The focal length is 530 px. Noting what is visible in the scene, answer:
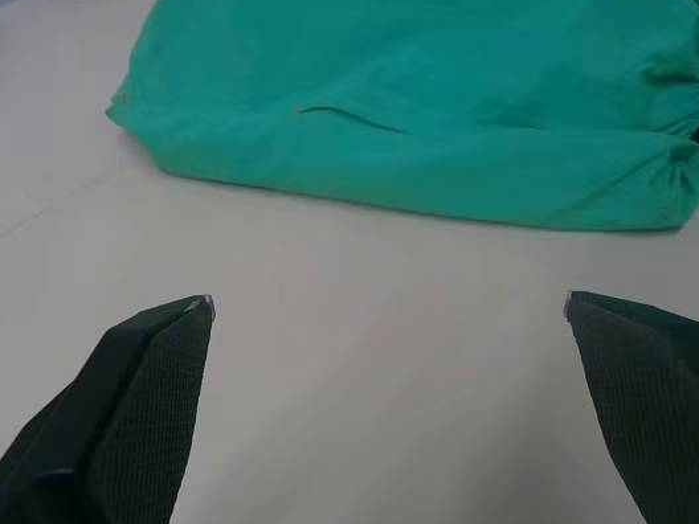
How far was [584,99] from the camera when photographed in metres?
0.223

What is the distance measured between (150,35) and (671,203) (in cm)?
27.1

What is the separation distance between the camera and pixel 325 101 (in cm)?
25.0

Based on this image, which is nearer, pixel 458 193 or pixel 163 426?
pixel 163 426

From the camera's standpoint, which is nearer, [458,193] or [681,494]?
[681,494]

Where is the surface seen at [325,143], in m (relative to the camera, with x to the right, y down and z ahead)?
(-0.011, -0.054, 0.239)

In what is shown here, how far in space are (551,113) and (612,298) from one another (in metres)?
0.157

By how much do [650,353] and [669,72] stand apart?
191 mm

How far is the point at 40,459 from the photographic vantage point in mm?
57

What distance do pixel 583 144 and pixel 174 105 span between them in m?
0.206

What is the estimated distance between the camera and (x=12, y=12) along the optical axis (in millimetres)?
497

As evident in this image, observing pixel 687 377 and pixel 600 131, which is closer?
pixel 687 377

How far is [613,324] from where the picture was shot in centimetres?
8.5

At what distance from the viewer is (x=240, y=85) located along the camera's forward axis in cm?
27.7

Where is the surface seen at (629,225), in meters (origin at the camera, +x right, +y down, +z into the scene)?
(0.105, -0.014, 0.195)

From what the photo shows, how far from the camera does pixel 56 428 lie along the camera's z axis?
0.198ft

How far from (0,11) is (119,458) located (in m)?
0.604

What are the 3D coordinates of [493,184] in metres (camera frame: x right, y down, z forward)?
(0.057, -0.031, 0.208)

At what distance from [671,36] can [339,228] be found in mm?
160

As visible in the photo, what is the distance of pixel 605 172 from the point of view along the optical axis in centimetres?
20.0

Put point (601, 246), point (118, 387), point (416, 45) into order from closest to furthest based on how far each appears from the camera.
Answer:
point (118, 387), point (601, 246), point (416, 45)

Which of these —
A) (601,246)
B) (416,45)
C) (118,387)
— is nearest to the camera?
(118,387)

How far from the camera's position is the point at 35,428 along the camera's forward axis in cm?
6.2
